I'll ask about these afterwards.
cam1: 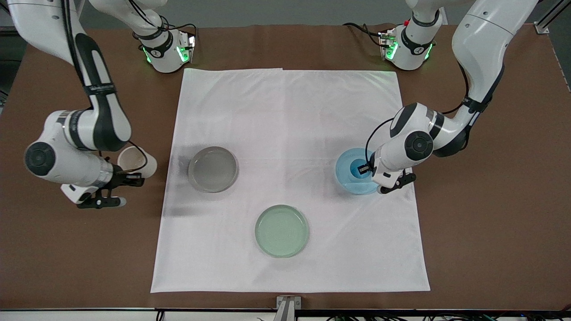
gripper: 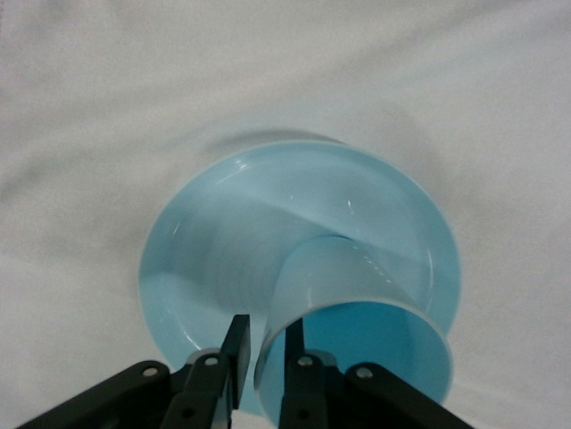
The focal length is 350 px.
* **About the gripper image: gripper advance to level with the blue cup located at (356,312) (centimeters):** 3.9
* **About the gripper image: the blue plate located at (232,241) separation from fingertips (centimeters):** 6.4
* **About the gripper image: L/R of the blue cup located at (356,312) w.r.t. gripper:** right
